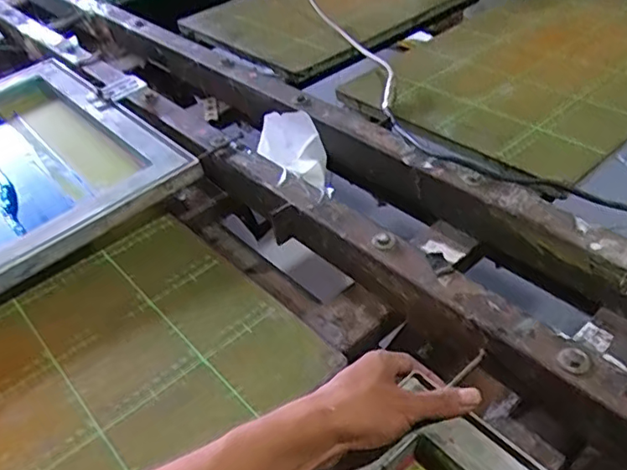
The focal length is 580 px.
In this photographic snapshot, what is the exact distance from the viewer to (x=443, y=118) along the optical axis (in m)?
0.786

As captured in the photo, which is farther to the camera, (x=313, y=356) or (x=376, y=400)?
(x=313, y=356)

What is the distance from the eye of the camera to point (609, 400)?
407 millimetres

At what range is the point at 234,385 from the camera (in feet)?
1.679

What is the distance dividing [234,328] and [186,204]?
8.85 inches

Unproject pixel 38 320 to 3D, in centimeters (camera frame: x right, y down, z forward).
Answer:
(-27.5, 8.6, 58.5)

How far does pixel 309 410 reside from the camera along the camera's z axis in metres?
0.368

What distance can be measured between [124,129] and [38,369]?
0.376 metres

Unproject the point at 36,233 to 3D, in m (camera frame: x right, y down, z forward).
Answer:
(-0.295, -0.002, 0.620)

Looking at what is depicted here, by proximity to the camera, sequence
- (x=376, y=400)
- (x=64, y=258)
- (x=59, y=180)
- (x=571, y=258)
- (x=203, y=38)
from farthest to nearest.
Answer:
(x=203, y=38) > (x=59, y=180) > (x=64, y=258) > (x=571, y=258) > (x=376, y=400)

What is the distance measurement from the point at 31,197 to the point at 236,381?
16.42 inches

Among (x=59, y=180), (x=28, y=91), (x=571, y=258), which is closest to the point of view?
(x=571, y=258)

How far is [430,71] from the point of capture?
0.896m

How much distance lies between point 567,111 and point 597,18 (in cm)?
32.1

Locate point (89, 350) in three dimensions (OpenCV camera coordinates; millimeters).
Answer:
(-213, 110, 552)

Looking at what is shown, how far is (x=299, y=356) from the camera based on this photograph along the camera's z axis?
521 millimetres

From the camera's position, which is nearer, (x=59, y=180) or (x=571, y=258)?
(x=571, y=258)

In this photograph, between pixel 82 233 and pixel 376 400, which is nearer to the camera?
pixel 376 400

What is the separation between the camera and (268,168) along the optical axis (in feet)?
2.309

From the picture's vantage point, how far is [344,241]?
1.911 ft

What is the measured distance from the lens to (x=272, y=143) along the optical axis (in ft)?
2.684

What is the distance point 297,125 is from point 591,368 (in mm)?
504

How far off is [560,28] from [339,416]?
86.1 cm
